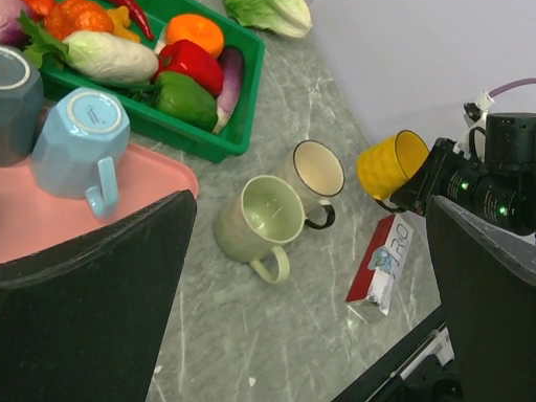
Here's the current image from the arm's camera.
(1) The pink tray at pixel (x=31, y=220) sits toward which compass direction, west or east, if this photo was taken with the camera level and looking north?
Solution: west
(2) Suppose the image is mirrored so that its left and right trade places. Is the light blue mug at pixel (x=83, y=140) then on the right or left side?
Solution: right
(3) If this photo were printed on thin paper and viewed from the printed side, on which side would the pink tray at pixel (x=31, y=220) be: right or left?
Solution: left
(4) Should the camera swing left or right to carry the light blue mug at pixel (x=83, y=140) away from the centre of the view?
Solution: right
